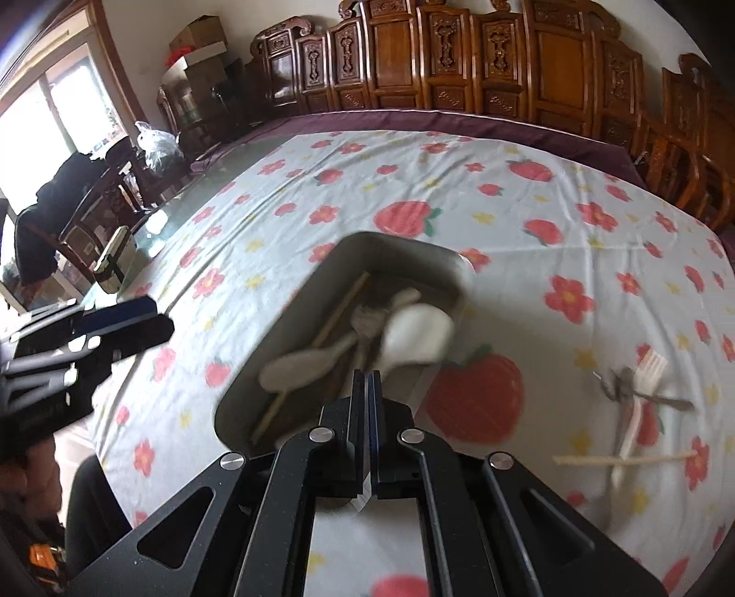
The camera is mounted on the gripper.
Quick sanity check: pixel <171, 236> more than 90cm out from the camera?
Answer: no
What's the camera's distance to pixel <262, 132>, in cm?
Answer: 118.8cm
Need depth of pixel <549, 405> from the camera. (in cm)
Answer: 17.6cm
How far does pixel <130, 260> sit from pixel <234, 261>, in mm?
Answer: 375mm
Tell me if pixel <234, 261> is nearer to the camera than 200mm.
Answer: no
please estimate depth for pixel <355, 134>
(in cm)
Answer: 55.9cm
